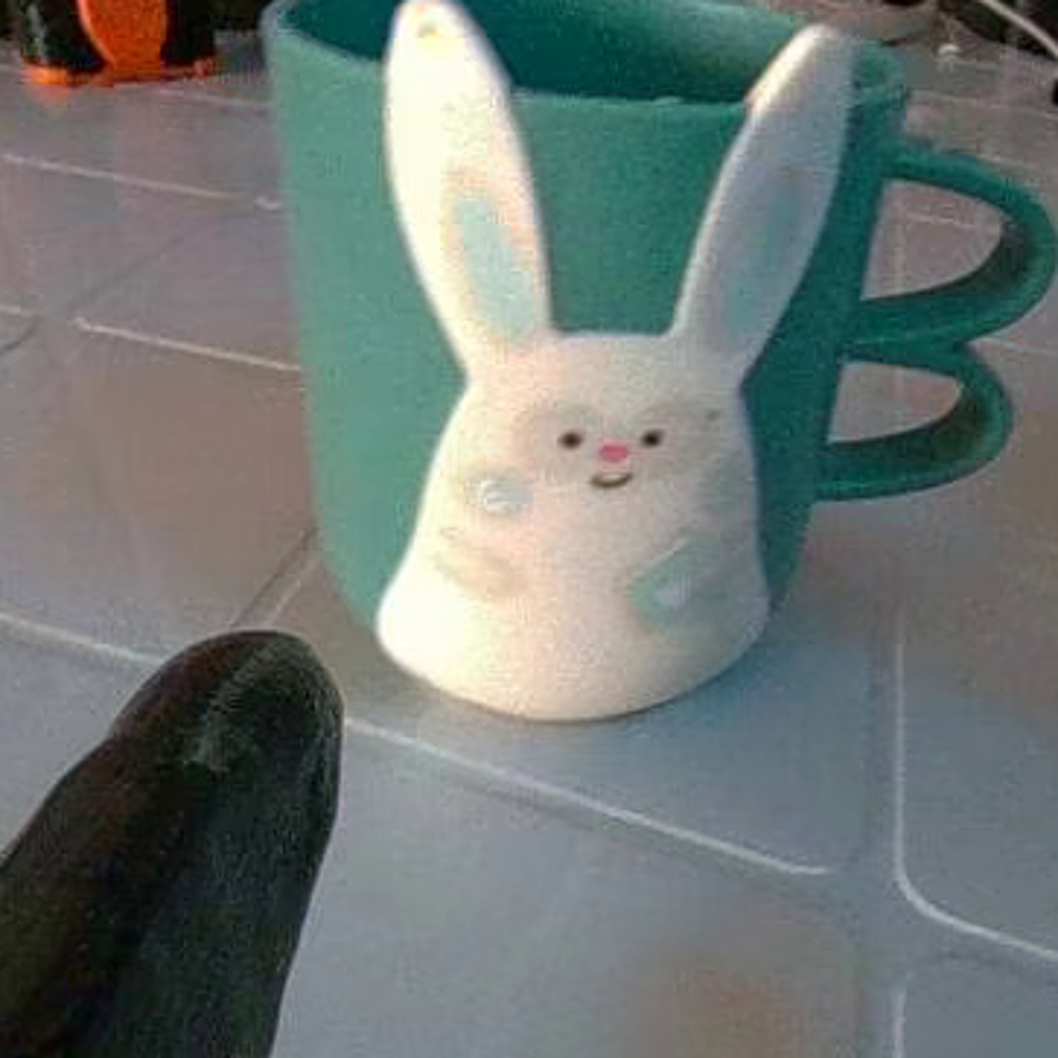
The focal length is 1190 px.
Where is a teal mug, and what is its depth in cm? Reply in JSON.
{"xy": [584, 205], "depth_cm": 12.9}
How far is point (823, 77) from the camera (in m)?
0.128
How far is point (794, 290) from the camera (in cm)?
14.5
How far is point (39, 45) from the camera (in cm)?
47.6
